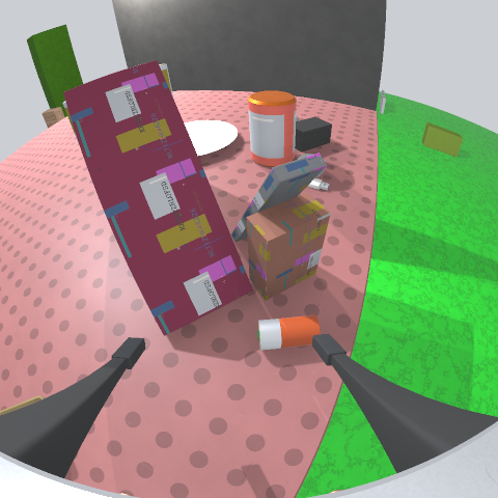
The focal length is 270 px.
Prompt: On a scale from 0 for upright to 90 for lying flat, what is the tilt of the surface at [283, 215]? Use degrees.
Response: 90

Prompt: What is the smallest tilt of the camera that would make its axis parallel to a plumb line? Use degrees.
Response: 41

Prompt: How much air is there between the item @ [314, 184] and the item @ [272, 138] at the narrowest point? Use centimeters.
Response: 5.1

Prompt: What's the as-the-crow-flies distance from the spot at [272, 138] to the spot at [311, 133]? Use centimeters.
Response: 10.3

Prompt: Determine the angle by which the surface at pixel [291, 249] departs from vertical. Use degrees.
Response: 0

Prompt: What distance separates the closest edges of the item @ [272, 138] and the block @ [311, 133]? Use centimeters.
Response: 1.8

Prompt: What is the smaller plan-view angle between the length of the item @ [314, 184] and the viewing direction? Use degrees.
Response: 60

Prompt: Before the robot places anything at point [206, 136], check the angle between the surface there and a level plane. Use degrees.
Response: 2

